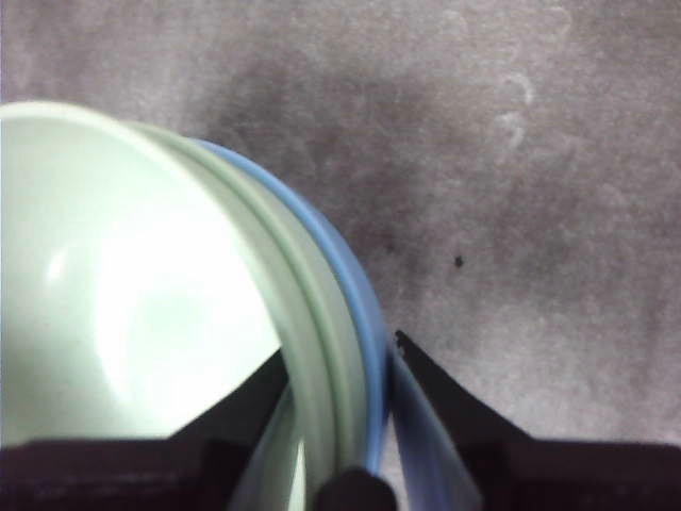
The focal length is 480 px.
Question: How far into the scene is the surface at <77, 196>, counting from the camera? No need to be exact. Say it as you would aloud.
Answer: Fourteen centimetres.

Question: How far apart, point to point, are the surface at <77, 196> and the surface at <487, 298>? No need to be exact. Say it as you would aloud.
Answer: Thirteen centimetres.

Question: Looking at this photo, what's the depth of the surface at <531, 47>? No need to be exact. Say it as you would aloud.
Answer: Fifteen centimetres.

